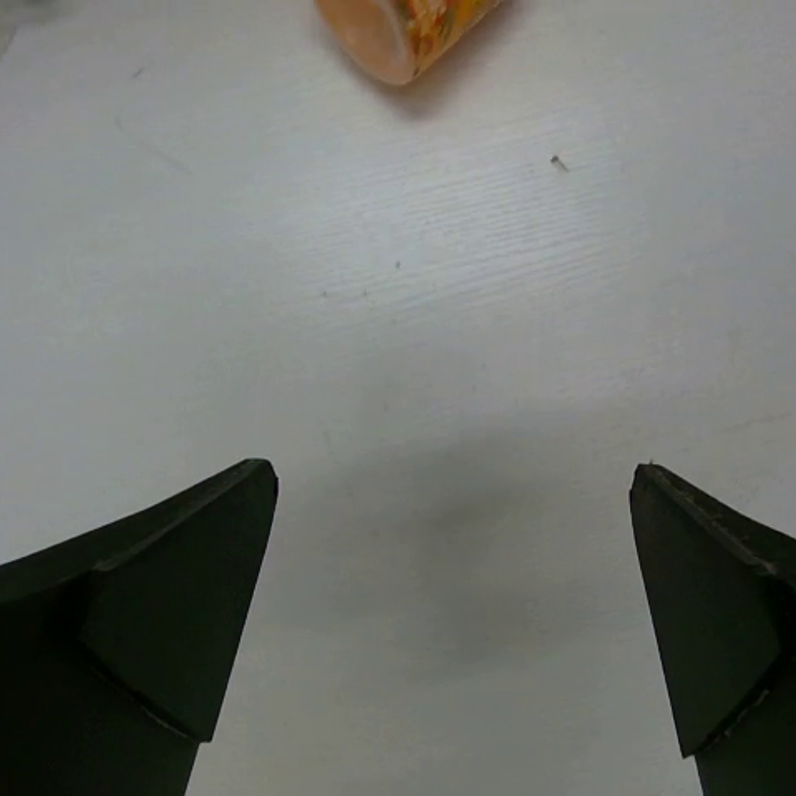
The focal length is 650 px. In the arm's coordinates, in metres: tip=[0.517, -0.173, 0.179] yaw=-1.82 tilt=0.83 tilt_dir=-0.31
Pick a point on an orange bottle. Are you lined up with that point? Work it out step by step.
Orange bottle: at (395, 37)
Going straight down, the gripper lands at: (443, 419)
Error right in the picture ≈ -0.019 m
Error up in the picture ≈ 0.151 m
Picture right, in the arm's axes = (cos(yaw), sin(yaw)) = (cos(-1.82), sin(-1.82)) = (-0.247, -0.969)
Picture up, in the arm's axes = (-sin(yaw), cos(yaw)) = (0.969, -0.247)
Move = error right × picture right + error up × picture up = -0.019 × (-0.247, -0.969) + 0.151 × (0.969, -0.247) = (0.151, -0.019) m
Target = tip + move = (0.517, -0.173) + (0.151, -0.019) = (0.668, -0.192) m
Length of the move = √(0.151² + (-0.019)²) = 0.152 m
Lined up (within 0.02 m)? 0.152 ≥ 0.02, so no
